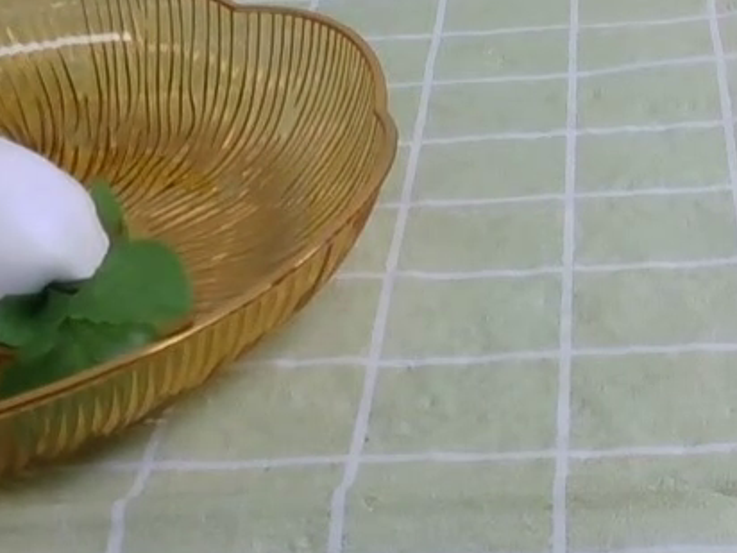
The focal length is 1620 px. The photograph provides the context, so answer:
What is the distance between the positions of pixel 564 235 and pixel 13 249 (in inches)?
5.75

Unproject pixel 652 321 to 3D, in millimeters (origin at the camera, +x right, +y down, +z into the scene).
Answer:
(71, 11, 404)

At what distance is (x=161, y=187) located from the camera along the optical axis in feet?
1.628

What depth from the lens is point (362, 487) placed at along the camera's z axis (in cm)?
36.5

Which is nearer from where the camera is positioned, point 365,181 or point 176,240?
point 365,181

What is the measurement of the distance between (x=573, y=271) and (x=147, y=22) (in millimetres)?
172

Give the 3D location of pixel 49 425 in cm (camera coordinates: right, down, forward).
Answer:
(-6.8, 3.2, 35.5)

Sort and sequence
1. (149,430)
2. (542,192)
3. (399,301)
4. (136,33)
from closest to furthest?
1. (149,430)
2. (399,301)
3. (542,192)
4. (136,33)

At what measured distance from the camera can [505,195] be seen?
469 millimetres

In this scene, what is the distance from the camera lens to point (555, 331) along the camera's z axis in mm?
407

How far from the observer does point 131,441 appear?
1.282ft

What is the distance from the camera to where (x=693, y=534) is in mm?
336

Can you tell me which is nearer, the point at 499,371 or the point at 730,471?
the point at 730,471

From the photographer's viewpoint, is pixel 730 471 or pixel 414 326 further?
pixel 414 326

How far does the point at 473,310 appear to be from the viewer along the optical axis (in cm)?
42.1

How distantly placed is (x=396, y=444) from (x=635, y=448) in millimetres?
56

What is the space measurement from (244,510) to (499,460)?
0.191ft

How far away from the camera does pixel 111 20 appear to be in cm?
52.6

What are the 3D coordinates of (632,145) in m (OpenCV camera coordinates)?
(0.079, -0.039, 0.484)

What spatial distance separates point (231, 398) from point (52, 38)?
0.571 ft

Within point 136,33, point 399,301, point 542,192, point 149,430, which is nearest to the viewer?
point 149,430

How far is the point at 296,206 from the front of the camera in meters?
0.462

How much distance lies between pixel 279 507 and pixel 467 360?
0.066m
